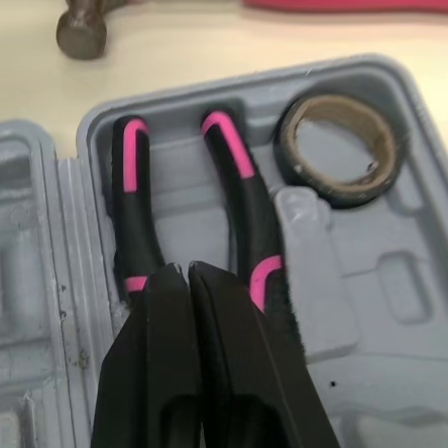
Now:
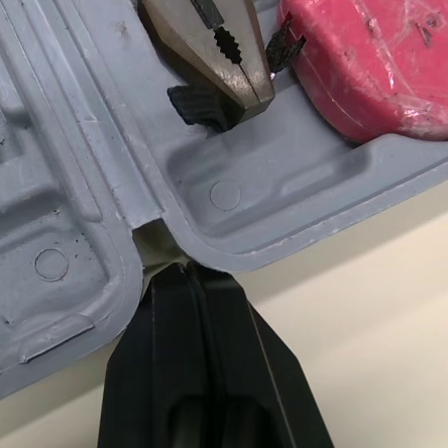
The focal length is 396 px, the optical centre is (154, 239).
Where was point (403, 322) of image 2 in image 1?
out of view
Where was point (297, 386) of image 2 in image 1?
on the gripper
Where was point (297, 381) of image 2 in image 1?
on the gripper
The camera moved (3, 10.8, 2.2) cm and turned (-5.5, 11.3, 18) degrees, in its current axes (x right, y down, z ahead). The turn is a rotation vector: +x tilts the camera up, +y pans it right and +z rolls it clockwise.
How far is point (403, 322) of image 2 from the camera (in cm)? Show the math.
In image 1: out of view, so can't triangulate
Depth by eye ≈ 10.9 cm
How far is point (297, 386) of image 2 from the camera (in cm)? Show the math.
In image 1: it moves with the camera, so can't triangulate
Depth by eye ≈ 6.2 cm
